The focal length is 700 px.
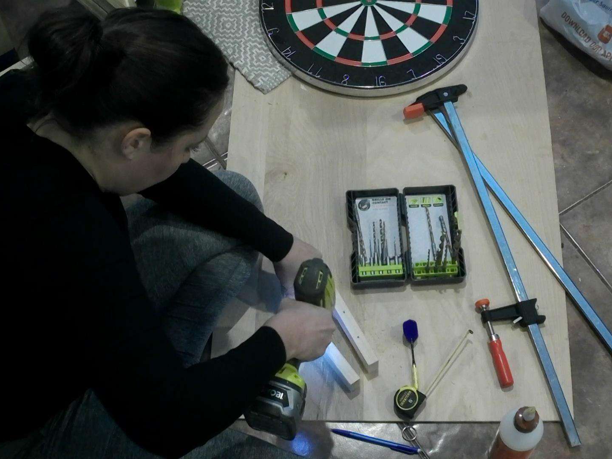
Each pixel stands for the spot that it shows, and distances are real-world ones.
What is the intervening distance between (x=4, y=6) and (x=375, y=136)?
134 centimetres

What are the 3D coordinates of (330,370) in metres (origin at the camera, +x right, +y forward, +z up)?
(0.06, 1.71, -0.34)

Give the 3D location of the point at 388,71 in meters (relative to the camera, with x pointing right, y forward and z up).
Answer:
(0.24, 2.02, 0.46)

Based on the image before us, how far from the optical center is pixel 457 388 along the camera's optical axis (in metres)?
1.67

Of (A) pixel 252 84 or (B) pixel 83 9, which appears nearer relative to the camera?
(B) pixel 83 9

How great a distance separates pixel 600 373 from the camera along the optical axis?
1.70 m

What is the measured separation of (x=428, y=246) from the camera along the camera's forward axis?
178 centimetres

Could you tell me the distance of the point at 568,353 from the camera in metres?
1.69

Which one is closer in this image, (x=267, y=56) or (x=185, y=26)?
(x=185, y=26)

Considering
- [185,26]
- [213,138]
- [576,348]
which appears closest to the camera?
[185,26]

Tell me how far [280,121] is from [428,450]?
1.00m

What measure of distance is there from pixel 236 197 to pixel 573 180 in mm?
1009

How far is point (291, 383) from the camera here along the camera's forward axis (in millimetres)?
1322

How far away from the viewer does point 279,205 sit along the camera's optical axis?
1914 millimetres

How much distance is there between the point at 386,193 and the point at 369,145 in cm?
20

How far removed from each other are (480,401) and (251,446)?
1.90 ft

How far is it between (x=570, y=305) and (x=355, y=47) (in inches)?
37.1

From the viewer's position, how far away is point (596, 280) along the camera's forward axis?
182cm

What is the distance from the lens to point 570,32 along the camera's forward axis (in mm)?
2091

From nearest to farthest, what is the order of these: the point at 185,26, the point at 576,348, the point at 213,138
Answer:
the point at 185,26, the point at 576,348, the point at 213,138

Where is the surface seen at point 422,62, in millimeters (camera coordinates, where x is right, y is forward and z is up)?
(337, 2024, 483)

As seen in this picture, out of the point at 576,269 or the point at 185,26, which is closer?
the point at 185,26

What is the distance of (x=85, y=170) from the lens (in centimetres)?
113
